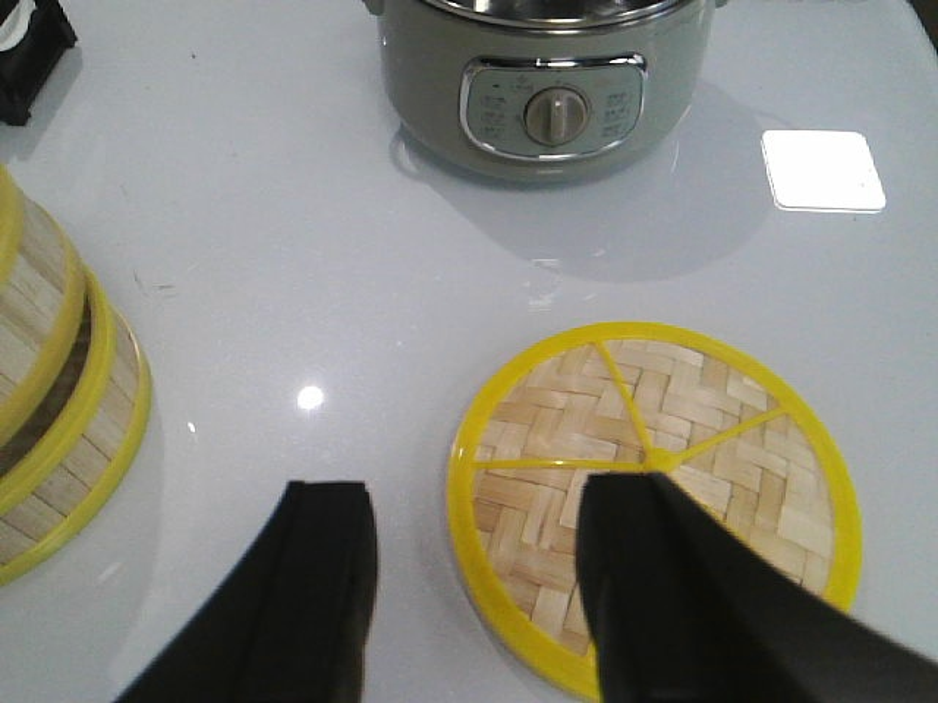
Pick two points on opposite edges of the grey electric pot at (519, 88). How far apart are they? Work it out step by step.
Physical size ≈ 22.2 cm
Edge pixels: (387, 90), (692, 90)
Size in pixels = 692 - 387 = 305 px
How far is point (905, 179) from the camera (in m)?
0.56
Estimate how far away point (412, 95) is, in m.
0.51
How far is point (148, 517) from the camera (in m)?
0.41
